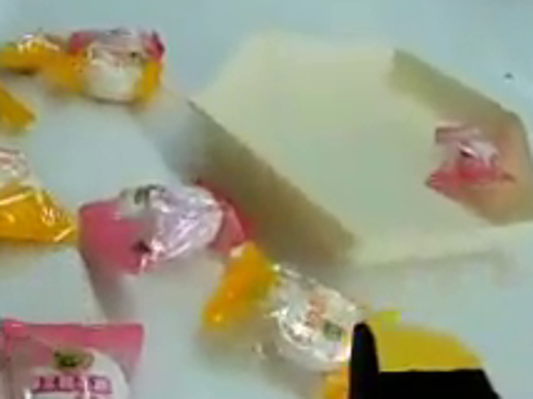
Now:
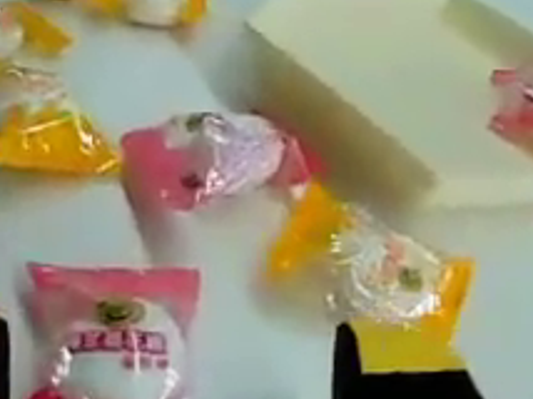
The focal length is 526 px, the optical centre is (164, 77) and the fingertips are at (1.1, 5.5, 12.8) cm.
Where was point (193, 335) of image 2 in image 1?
[136, 379]
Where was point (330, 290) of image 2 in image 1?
[259, 340]
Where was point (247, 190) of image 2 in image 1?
[188, 255]
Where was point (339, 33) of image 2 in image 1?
[283, 104]
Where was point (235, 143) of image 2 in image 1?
[178, 212]
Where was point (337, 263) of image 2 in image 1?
[266, 316]
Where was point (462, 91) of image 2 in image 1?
[402, 150]
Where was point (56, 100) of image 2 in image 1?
[19, 177]
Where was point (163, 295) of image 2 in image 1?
[111, 345]
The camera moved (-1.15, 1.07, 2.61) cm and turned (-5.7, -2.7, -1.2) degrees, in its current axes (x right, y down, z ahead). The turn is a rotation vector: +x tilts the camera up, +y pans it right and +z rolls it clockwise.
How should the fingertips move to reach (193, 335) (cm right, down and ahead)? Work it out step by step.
Same point in image 1: (136, 379)
Lens distortion: too large to triangulate
Depth by eye ≈ 14.0 cm
Right of the camera ≈ 0.8 cm
Down from the camera ≈ 7.5 cm
From the fingertips = (right, down, depth) − fingertips = (0.8, 7.5, 14.0) − (1.1, 5.5, 12.8) = (-0.3, 2.0, 1.2) cm
Between the fingers? no
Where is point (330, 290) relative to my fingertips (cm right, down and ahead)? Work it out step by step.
Same point in image 1: (259, 340)
Lens distortion: too large to triangulate
Depth by eye ≈ 14.5 cm
Right of the camera ≈ 5.0 cm
Down from the camera ≈ 6.5 cm
From the fingertips = (right, down, depth) − fingertips = (5.0, 6.5, 14.5) − (1.1, 5.5, 12.8) = (3.9, 1.0, 1.7) cm
Between the fingers? no
